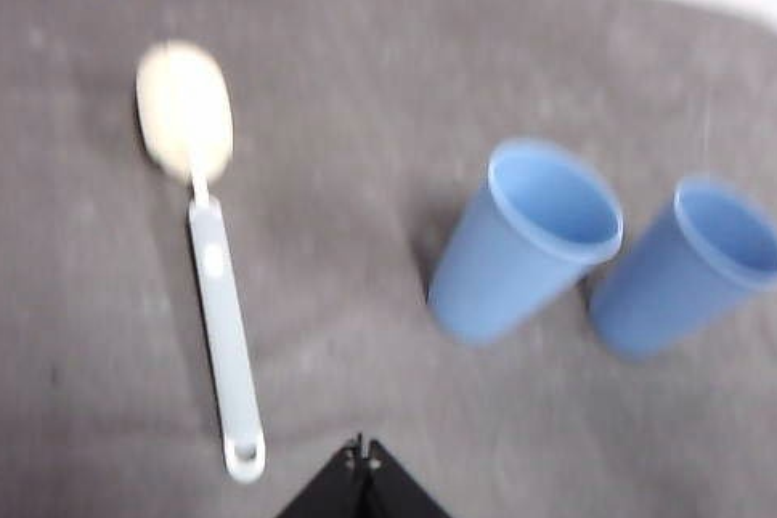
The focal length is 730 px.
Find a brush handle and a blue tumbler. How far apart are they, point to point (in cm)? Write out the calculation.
Brush handle: pixel (219, 300), depth ≈ 38.6 cm
Blue tumbler: pixel (679, 286), depth ≈ 43.0 cm
Difference in the image plane ≈ 26.3 cm
Depth difference = 43.0 - 38.6 = 4.4 cm
Total distance = √(difference in the image plane² + depth difference²) = √(26.3² + 4.4²) = 26.7 cm
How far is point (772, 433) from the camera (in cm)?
51.3
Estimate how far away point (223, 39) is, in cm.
55.7
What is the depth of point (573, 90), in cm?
70.9
